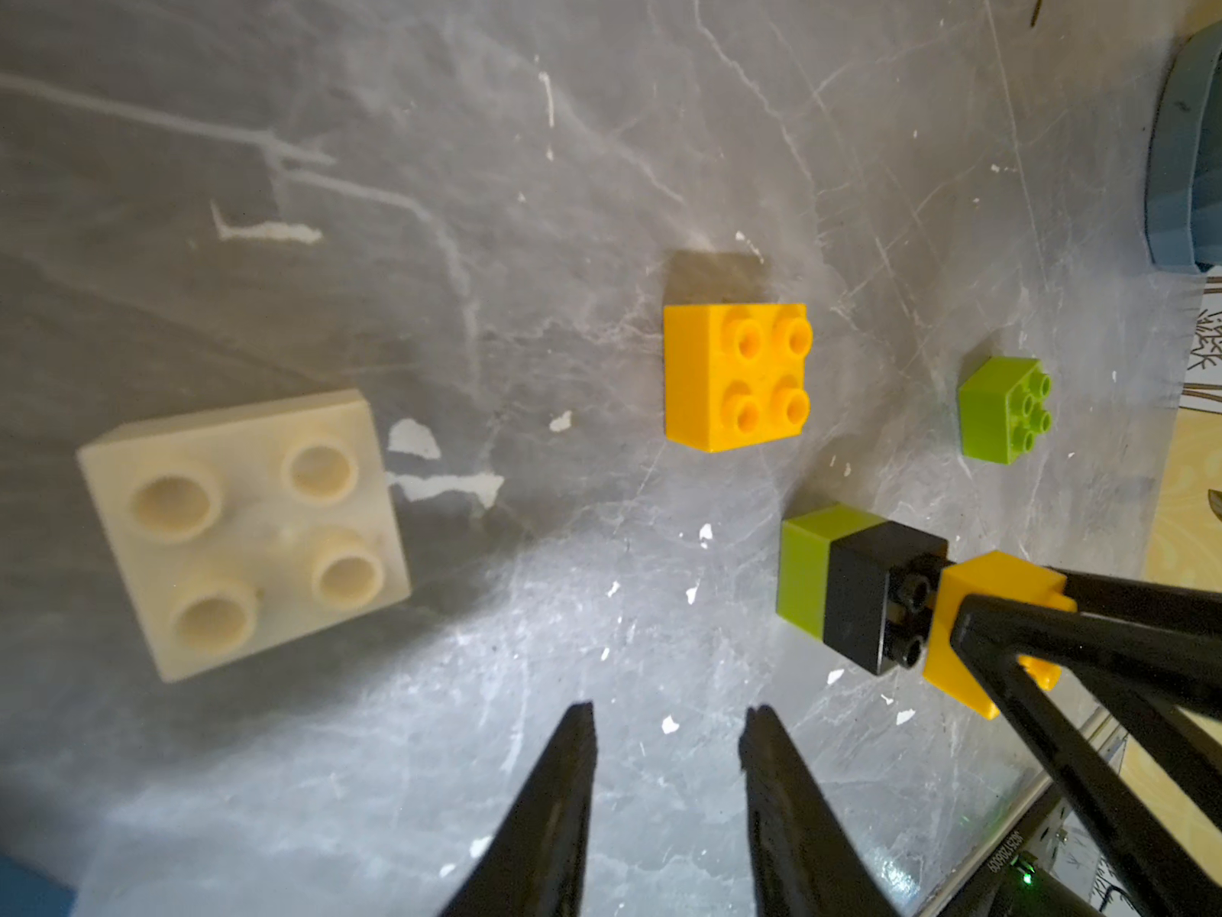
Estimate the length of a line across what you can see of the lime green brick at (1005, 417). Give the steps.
Actual size: about 4.3 cm
Endpoints: (1003, 356), (1007, 464)
Size in pixels = sqrt((1007 - 1003)^2 + (464 - 356)^2) = 108 px
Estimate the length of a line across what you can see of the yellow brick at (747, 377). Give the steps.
Actual size: about 3.5 cm
Endpoints: (665, 379), (804, 377)
Size in pixels = sqrt((804 - 665)^2 + (379 - 377)^2) = 139 px
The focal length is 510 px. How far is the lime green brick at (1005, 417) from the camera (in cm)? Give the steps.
Depth = focal length * actual size / size in pixels = 510 * 4.3 / 108 = 20.3 cm
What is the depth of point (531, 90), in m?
0.10
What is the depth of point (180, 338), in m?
0.08
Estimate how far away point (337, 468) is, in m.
0.07
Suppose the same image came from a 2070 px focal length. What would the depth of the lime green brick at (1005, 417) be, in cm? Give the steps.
Depth = focal length * actual size / size in pixels = 2070 * 4.3 / 108 = 82.4 cm
